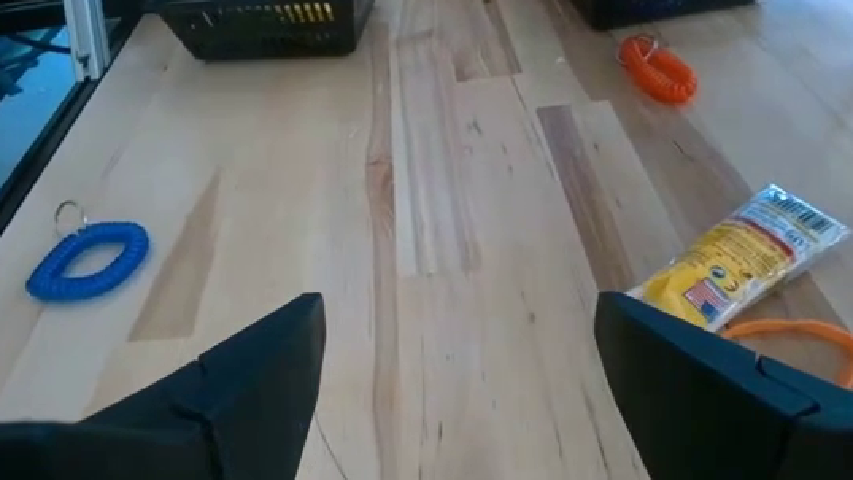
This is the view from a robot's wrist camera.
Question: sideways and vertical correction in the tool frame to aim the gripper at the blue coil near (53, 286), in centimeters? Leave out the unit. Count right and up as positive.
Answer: (-19.2, -6.2)

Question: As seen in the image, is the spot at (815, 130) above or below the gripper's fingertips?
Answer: above

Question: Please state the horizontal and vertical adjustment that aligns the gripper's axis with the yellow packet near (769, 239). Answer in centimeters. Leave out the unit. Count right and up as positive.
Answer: (12.9, -2.3)

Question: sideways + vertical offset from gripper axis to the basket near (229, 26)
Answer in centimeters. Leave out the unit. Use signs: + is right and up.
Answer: (-14.8, 5.7)

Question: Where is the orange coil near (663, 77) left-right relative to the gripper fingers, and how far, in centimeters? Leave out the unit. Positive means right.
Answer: 13.4

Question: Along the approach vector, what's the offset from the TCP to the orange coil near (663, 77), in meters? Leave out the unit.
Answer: 0.224

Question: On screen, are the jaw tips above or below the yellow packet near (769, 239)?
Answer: below

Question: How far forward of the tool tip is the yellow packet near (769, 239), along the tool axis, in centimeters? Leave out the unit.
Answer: 9.5

